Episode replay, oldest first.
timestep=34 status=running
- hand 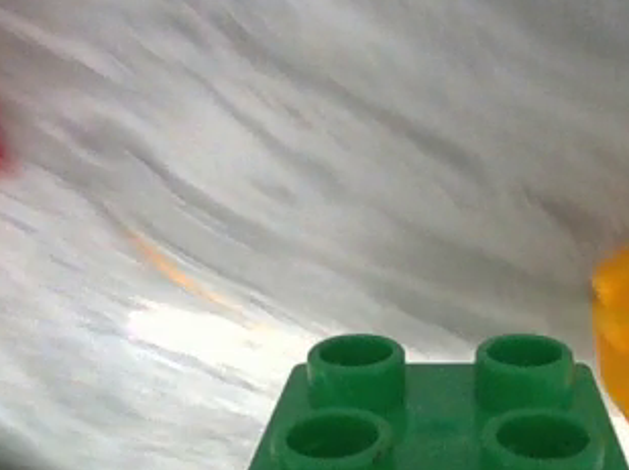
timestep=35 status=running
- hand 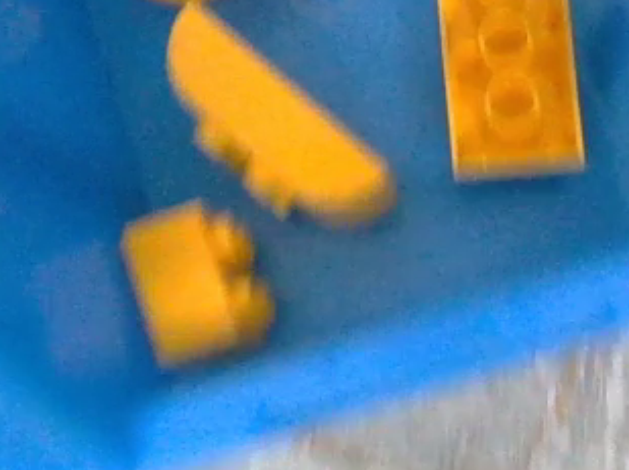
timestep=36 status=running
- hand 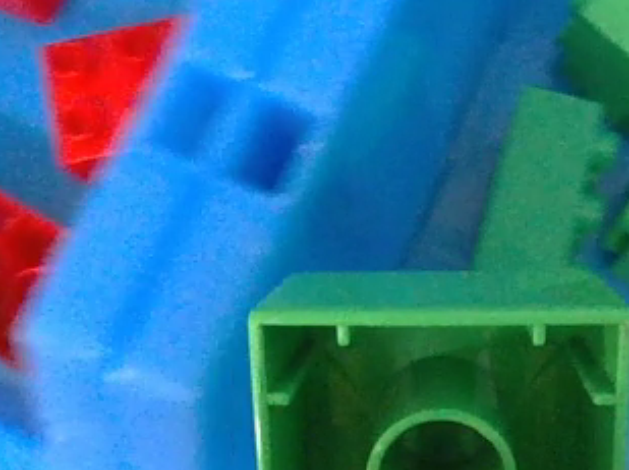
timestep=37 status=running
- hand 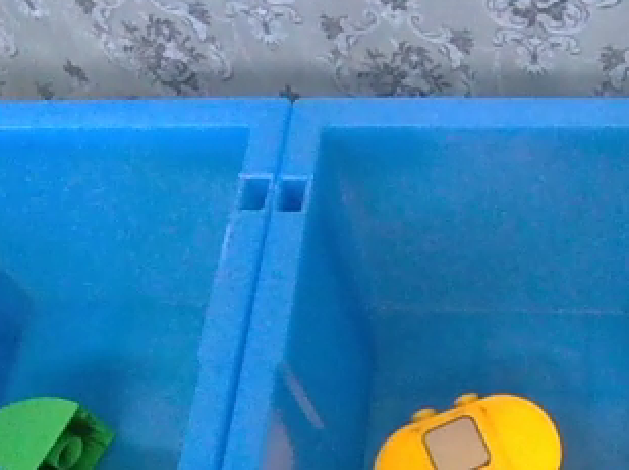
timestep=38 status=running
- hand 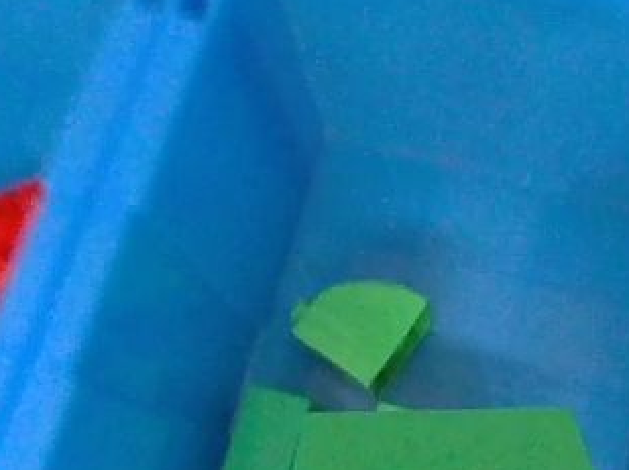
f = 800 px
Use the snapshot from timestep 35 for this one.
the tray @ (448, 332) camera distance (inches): 6.2
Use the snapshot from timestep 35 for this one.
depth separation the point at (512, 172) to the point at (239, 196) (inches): 1.3
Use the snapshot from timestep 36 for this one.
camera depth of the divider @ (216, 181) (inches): 3.7
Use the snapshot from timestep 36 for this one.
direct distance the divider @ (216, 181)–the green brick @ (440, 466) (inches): 1.6
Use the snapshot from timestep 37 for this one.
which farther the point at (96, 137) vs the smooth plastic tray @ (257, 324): point at (96, 137)
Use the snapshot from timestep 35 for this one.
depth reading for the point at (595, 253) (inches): 8.0
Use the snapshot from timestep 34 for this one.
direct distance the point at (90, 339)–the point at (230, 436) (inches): 1.2
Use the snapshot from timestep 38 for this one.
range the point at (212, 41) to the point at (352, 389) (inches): 4.8
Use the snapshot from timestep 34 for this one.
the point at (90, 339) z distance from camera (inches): 5.7
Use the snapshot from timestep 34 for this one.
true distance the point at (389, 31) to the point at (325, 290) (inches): 1.6
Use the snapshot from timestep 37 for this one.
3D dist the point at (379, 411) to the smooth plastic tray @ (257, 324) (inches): 4.4
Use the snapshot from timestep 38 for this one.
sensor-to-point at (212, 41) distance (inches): 7.5
